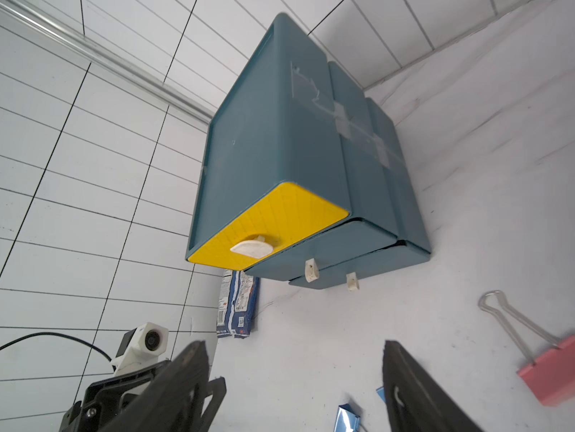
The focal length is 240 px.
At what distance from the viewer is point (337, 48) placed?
416 mm

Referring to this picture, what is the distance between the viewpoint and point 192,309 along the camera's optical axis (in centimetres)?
64.5

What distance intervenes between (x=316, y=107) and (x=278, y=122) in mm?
52

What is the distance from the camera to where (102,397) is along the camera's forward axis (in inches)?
7.39

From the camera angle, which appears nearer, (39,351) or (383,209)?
(383,209)

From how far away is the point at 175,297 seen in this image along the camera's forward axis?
622 millimetres

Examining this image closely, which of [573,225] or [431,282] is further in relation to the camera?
[431,282]

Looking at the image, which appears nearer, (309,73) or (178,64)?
(309,73)

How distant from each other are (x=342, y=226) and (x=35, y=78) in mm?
672

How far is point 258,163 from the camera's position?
19.1cm

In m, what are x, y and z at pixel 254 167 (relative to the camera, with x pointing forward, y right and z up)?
(0.195, -0.026, 0.036)

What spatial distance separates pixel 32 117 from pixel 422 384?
718 millimetres

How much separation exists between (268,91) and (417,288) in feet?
0.854

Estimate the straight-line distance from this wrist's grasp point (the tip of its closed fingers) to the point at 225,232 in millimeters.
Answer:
142

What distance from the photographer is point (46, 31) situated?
504mm

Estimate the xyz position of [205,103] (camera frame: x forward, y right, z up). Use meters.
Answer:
(0.642, -0.216, 0.275)

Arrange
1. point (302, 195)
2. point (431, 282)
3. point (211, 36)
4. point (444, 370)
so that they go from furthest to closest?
point (211, 36) > point (431, 282) > point (444, 370) > point (302, 195)

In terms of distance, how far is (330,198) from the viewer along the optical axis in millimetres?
177

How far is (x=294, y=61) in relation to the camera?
0.224 m

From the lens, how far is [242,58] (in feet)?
1.598

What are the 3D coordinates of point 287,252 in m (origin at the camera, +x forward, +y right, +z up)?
(0.254, 0.000, -0.035)

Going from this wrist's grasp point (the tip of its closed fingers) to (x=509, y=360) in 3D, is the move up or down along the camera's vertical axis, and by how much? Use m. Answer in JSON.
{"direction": "down", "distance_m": 0.067}

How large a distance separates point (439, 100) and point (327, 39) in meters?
0.208

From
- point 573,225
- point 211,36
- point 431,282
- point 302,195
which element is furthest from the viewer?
point 211,36

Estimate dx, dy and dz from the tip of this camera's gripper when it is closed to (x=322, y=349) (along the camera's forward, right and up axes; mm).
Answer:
(273, 51, -139)

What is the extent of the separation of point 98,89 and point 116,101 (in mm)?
37

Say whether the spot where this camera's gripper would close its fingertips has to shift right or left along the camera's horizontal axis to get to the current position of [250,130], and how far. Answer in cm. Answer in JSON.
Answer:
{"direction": "left", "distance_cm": 3.8}
